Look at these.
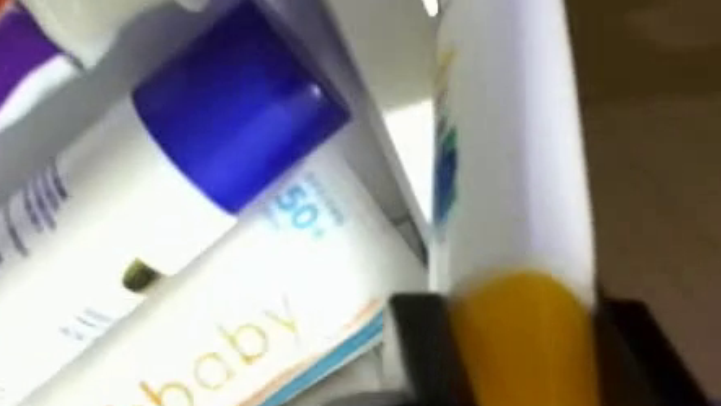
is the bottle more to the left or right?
Left.
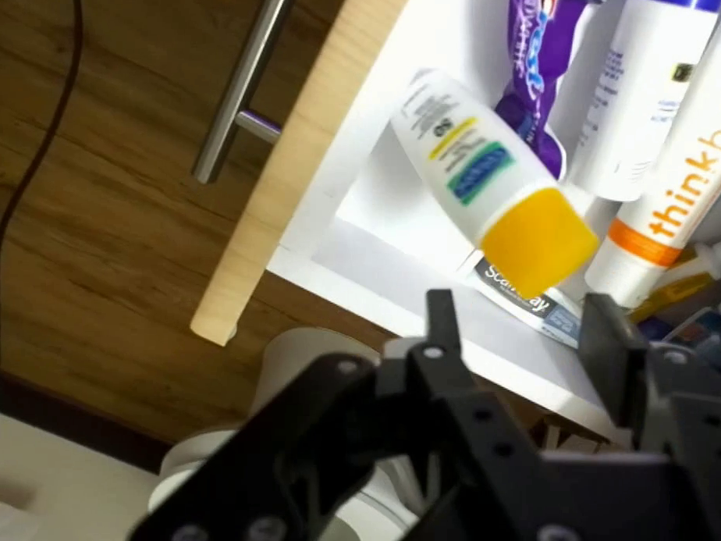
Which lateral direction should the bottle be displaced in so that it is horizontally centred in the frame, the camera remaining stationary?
Left.
